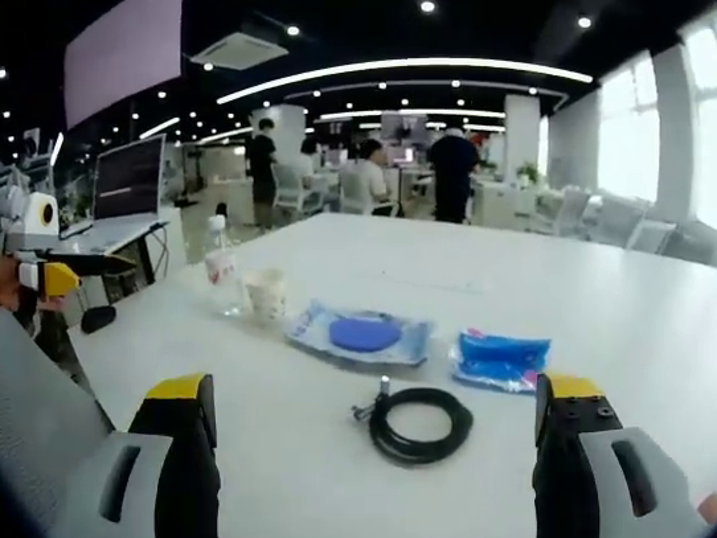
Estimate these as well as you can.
[INFO] lens-to-bottle at [221, 267] distance: 1.5 ft
[INFO] Euclidean the bottle at [221, 267]–pixel [201, 214]: 17.2 ft
[INFO] measured depth of pixel [404, 306]: 1.7 ft
[INFO] pixel [314, 160] z-depth: 11.2 ft
[INFO] camera range to pixel [201, 214]: 15.6 ft
[INFO] distance camera to pixel [234, 135]: 16.5 ft
[INFO] pixel [208, 134] distance from lens: 16.0 ft
